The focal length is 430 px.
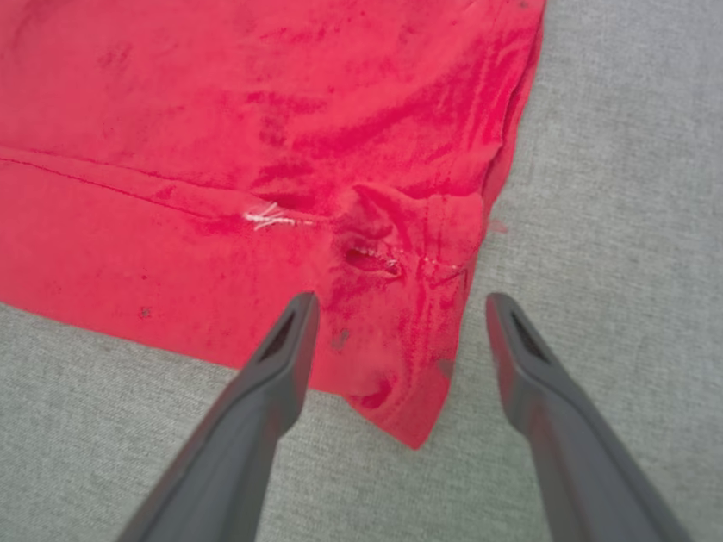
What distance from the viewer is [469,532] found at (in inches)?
5.48

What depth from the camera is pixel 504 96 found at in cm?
16.7

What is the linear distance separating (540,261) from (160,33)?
0.19 m

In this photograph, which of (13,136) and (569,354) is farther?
(13,136)

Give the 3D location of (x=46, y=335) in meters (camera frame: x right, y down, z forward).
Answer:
(-0.121, 0.025, 0.169)

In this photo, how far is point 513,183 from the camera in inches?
6.47

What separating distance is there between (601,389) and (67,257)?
0.681 feet

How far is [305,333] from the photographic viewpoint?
0.10 m

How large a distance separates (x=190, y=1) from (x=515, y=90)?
15.4 centimetres

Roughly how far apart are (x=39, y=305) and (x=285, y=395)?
0.14 metres

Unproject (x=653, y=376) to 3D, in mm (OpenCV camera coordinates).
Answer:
(106, 38, 144)

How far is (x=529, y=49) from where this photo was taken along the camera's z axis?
17.1 centimetres

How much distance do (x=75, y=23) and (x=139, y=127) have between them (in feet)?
0.23

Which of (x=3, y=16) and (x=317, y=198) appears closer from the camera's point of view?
(x=317, y=198)

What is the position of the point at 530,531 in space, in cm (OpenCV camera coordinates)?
(5.8, 8.9, 13.7)

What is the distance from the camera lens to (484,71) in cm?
17.2

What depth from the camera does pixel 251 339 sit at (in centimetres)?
15.6

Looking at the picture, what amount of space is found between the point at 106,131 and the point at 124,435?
0.12 m

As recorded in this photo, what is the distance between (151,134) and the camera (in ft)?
0.60

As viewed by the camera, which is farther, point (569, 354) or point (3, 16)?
point (3, 16)

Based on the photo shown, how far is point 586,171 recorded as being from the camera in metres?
0.16
